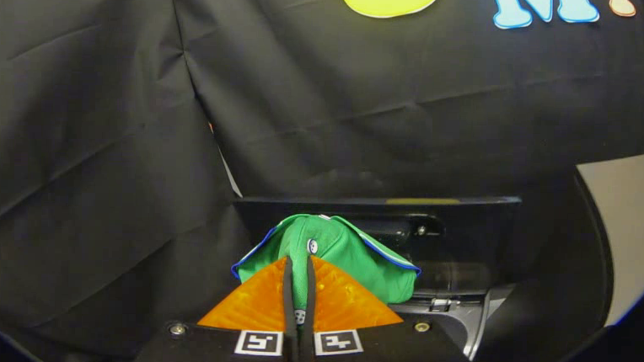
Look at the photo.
1. What's the z-distance of the spot at (202, 131) from the camera?
73.5 cm
2. what is distance of the spot at (236, 30) to the camera
62.9 cm
3. Depth reading at the washing machine at (474, 249)?
29.4 cm
4. What depth would a depth sensor at the camera report for the spot at (94, 14)?
42.0 cm
5. If I drew a straight line from the spot at (525, 226) to the spot at (94, 14), how long would it be?
154.8 cm
